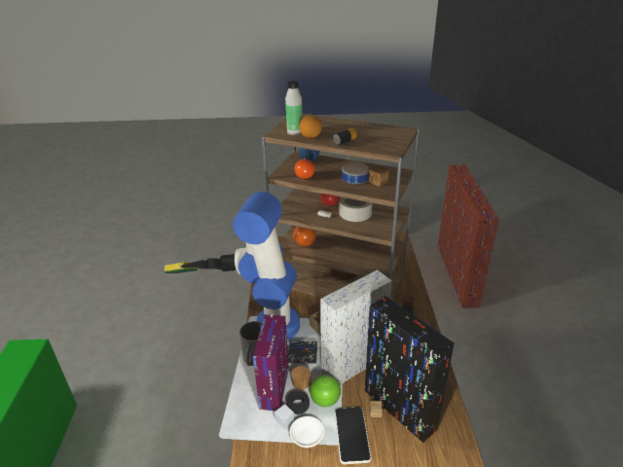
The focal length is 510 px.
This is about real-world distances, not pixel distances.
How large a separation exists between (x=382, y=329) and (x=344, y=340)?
0.147 meters

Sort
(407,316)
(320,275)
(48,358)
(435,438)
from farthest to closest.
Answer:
(48,358), (320,275), (435,438), (407,316)

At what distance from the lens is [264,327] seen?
4.353 feet

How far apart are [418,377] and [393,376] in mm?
92

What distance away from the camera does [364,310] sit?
52.31 inches

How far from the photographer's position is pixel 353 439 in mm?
1272

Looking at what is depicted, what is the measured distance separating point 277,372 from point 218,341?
163.4 cm

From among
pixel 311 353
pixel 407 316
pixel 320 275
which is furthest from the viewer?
pixel 320 275

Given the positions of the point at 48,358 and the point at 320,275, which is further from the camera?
the point at 48,358

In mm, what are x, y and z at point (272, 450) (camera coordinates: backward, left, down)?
(-1260, 98, 542)

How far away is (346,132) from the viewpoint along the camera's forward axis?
4.624ft

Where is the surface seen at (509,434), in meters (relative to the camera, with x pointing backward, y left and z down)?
(-2.321, -0.909, 0.923)

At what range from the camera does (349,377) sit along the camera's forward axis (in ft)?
4.709

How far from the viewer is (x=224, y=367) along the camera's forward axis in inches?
105.74

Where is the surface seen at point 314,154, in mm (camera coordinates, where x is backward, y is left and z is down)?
(-1606, -11, -252)

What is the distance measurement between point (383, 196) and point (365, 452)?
68.2 centimetres

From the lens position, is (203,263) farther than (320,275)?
No

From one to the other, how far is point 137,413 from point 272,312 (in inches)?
52.55

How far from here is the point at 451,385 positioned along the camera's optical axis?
1414 mm

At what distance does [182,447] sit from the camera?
7.552 feet

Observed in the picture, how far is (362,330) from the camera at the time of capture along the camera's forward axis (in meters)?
1.365

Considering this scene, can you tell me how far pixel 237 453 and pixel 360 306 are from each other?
0.477 meters

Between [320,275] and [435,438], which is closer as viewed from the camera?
[435,438]
